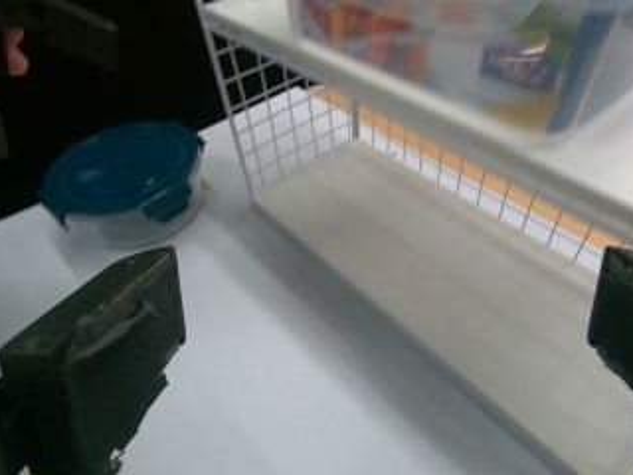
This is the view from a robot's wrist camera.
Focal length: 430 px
Question: What depth would a depth sensor at the camera report for pixel (519,139) (mm)? Say it as you would aloud.
Answer: One hundred seventy-two millimetres.

Question: What distance separates the dark blue clip lid at (119,183) from the camera (mm)? Say it as you would aloud.
Answer: Four hundred twenty-six millimetres.

Question: Which would the camera see as farther away: the box at (483,48) or pixel (196,260)?
Answer: Pixel (196,260).

Question: Find the distance between pixel (542,36) and the camera. Measure in mm. Say it as you would aloud.
Answer: One hundred forty-two millimetres.

Question: Out of pixel (361,204) and pixel (157,450), which is closer in?
Answer: Pixel (157,450).

Question: Taking 500 millimetres as the threshold, is pixel (434,426) beyond it from the camera?
Answer: No.

